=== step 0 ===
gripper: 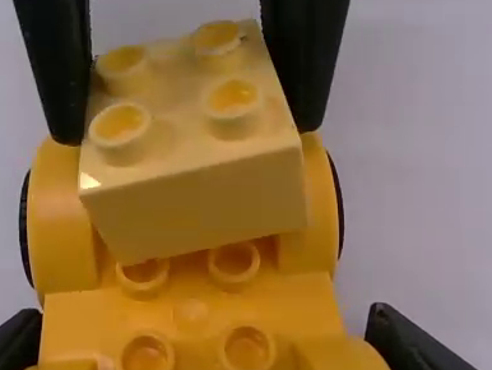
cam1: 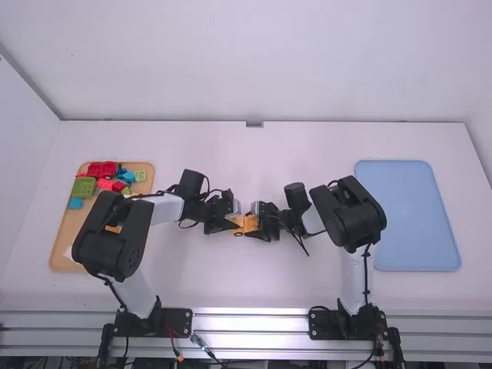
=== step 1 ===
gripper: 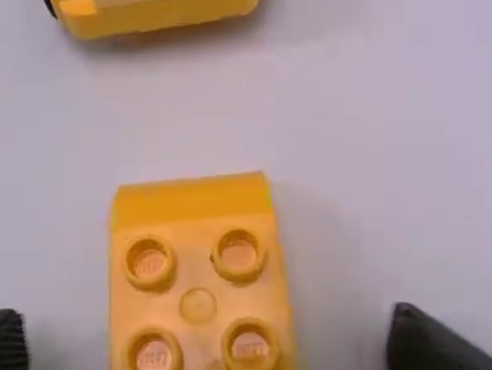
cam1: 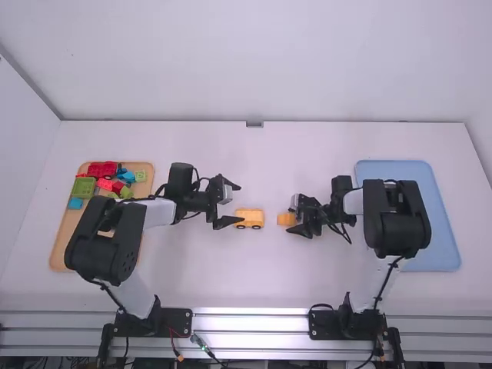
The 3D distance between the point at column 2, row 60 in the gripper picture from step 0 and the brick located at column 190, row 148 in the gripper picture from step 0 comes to 11 cm.
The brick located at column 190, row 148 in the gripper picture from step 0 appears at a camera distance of 7 cm.
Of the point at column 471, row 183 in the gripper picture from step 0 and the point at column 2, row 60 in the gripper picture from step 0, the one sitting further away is the point at column 2, row 60 in the gripper picture from step 0.
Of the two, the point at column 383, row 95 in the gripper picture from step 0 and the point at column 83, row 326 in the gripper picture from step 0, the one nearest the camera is the point at column 83, row 326 in the gripper picture from step 0.
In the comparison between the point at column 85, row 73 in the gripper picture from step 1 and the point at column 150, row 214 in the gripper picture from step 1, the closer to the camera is the point at column 150, row 214 in the gripper picture from step 1.
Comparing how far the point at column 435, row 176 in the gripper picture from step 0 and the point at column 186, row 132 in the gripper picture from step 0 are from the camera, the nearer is the point at column 186, row 132 in the gripper picture from step 0.
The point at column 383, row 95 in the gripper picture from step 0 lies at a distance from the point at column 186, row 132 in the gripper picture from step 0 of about 9 cm.
